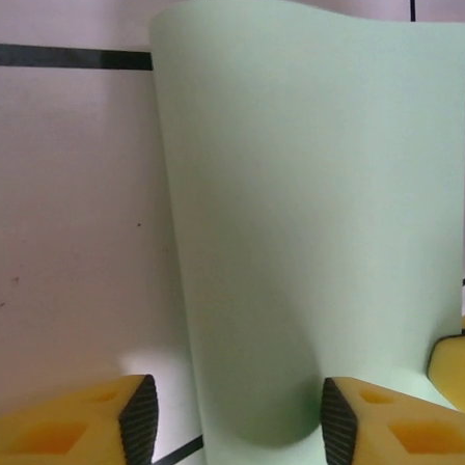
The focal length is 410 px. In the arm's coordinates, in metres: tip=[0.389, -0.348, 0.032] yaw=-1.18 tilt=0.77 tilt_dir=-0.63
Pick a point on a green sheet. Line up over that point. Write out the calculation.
Green sheet: at (315, 122)
Where the gripper would land: (219, 384)
Offset right in the picture ~ 0.022 m
Offset up in the picture ~ 0.063 m
Picture right, in the arm's axes = (cos(yaw), sin(yaw)) = (cos(-1.18), sin(-1.18)) = (0.381, -0.925)
Picture up, in the arm's axes = (-sin(yaw), cos(yaw)) = (0.925, 0.381)
Move = offset right * picture right + offset up * picture up = 0.022 * (0.381, -0.925) + 0.063 * (0.925, 0.381) = (0.067, 0.004) m
Goal = tip + move = (0.389, -0.348) + (0.067, 0.004) = (0.456, -0.344) m
Length of the move = sqrt(0.067**2 + 0.004**2) = 0.067 m
Lined up before the move (within 0.02 m)? 0.067 >= 0.02, so no
